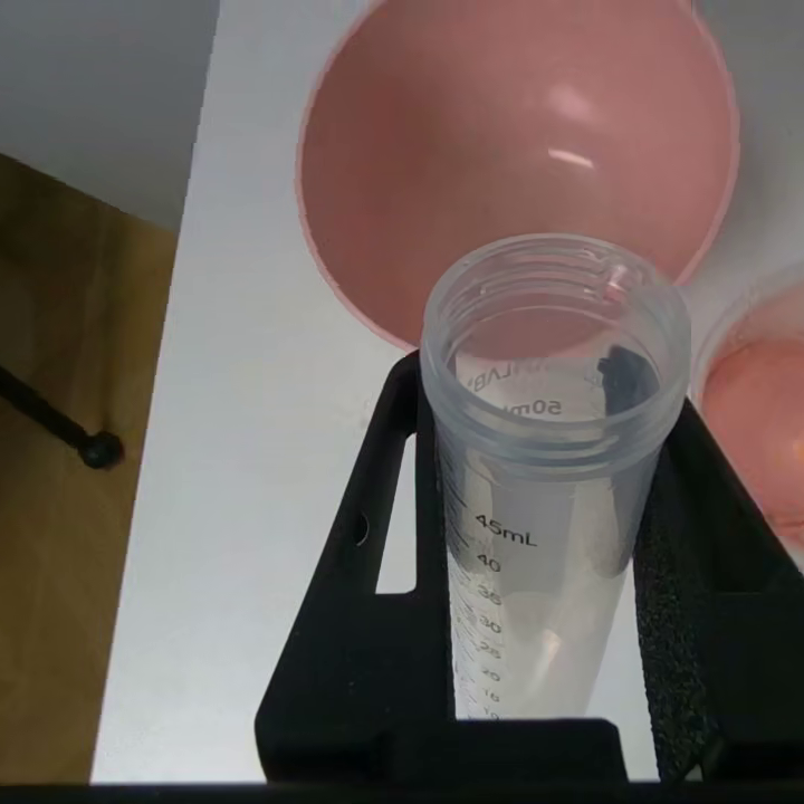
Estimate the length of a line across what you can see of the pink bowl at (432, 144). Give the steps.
Real size: about 15.0 cm
Edge pixels: (297, 175), (737, 175)
Size in pixels = 737 - 297 = 440 px
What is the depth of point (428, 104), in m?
0.296
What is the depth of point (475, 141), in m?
0.310
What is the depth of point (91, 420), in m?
1.323
